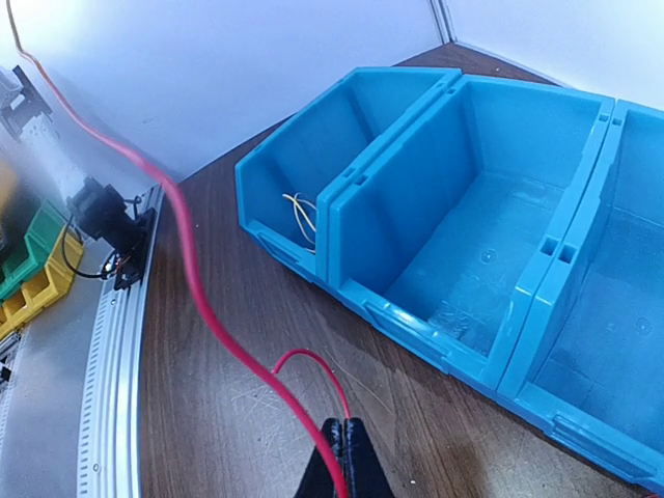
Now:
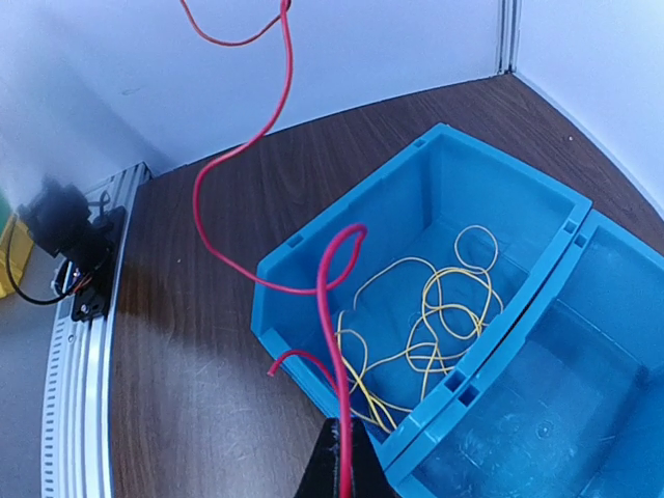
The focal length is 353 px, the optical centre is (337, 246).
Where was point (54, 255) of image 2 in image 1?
[96, 238]
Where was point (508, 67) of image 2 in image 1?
[449, 39]
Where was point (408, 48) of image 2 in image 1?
[357, 44]
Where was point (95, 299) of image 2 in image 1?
[133, 270]
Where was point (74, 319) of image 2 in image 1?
[116, 288]
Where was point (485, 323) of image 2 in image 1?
hidden
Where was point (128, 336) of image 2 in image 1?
[158, 287]
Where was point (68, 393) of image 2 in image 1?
[109, 343]
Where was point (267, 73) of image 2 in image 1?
[250, 88]
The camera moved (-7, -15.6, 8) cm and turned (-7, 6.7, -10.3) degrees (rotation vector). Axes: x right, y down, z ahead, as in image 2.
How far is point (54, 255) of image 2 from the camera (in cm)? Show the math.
Same point in image 1: (96, 238)
Lens distortion: too large to triangulate
Depth by eye ≈ 35.8 cm
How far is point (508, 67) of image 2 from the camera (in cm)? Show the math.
Same point in image 1: (449, 39)
Lens distortion: too large to triangulate
Depth by eye ≈ 57.5 cm
